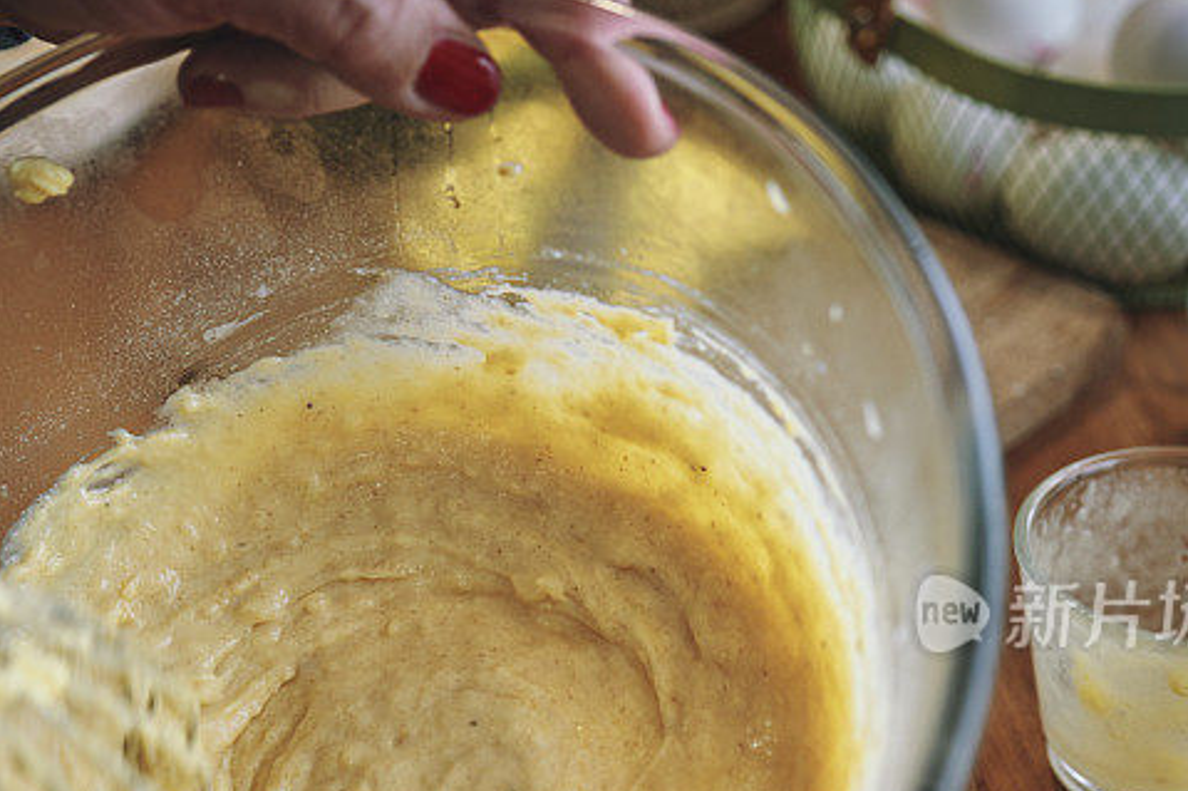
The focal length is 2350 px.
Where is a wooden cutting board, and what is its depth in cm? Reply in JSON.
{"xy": [1030, 328], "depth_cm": 59.8}
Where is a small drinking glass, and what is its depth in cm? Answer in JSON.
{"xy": [1181, 626], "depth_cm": 54.7}
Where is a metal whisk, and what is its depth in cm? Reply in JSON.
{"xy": [16, 745], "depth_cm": 44.7}
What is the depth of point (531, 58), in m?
0.482
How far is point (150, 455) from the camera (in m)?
0.532
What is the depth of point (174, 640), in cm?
52.2
